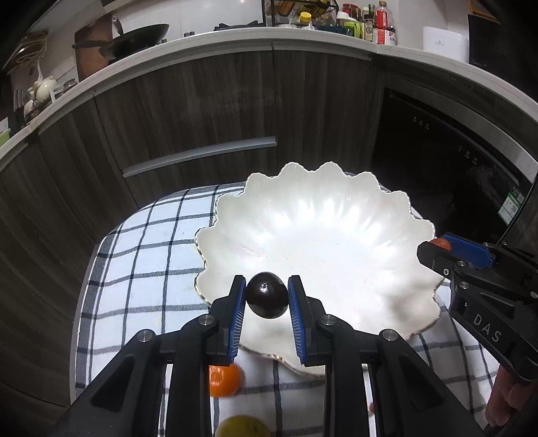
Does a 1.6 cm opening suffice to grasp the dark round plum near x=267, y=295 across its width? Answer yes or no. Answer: no
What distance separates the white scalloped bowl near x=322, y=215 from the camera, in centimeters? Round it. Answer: 30 cm
